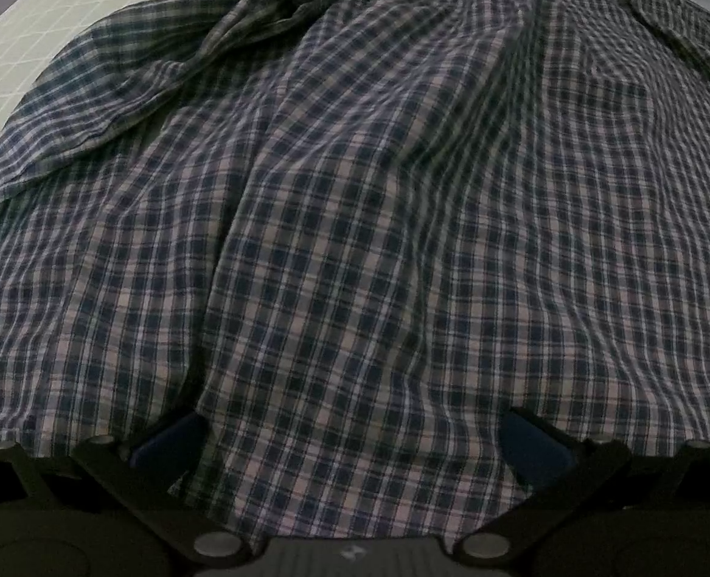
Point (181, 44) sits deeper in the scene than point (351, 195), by three inches.
